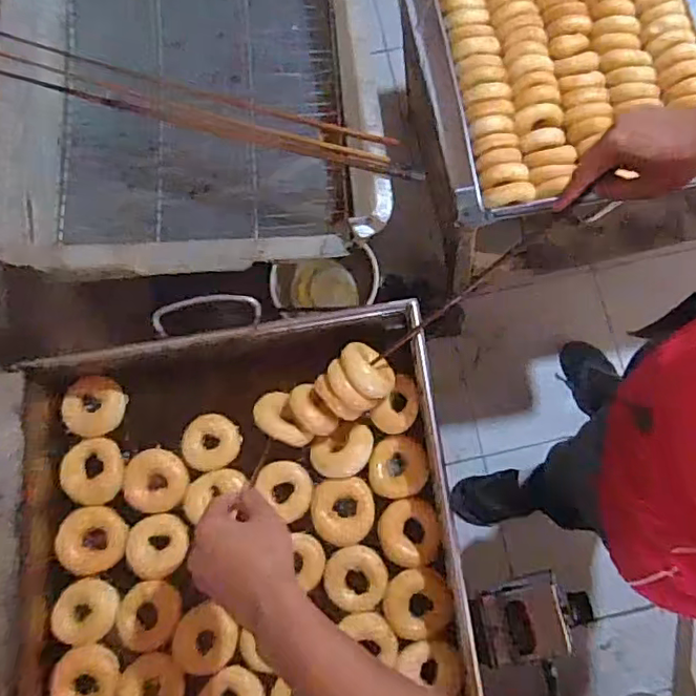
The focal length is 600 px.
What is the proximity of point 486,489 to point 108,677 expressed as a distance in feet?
3.028

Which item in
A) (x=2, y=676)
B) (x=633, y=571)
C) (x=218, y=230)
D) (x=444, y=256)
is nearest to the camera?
(x=633, y=571)

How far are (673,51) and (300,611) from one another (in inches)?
33.00

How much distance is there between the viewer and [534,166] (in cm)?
78.2

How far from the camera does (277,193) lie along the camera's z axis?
2.830 feet

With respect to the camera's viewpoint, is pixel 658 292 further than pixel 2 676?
Yes

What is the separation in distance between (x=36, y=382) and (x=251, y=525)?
354mm

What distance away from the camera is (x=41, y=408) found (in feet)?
2.577

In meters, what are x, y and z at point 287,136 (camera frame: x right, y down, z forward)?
(-0.076, -0.274, 0.764)

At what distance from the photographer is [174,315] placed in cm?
73.8

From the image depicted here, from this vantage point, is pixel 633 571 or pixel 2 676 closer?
pixel 633 571

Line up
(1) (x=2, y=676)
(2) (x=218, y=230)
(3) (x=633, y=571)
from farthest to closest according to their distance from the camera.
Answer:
1. (2) (x=218, y=230)
2. (1) (x=2, y=676)
3. (3) (x=633, y=571)

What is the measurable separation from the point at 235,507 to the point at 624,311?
4.178ft

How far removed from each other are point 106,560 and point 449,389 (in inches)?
37.05

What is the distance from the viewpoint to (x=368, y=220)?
0.753 meters

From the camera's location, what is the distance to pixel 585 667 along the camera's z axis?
1360 millimetres

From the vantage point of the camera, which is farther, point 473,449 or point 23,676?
point 473,449

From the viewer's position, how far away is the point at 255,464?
30.88 inches

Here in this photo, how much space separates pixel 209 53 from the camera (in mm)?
911

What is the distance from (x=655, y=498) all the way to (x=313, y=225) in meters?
0.557

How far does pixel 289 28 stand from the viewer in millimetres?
891

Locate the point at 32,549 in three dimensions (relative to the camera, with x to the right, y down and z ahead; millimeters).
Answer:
(-344, 216, 758)

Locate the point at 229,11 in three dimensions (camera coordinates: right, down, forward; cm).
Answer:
(-18.1, -52.2, 90.0)
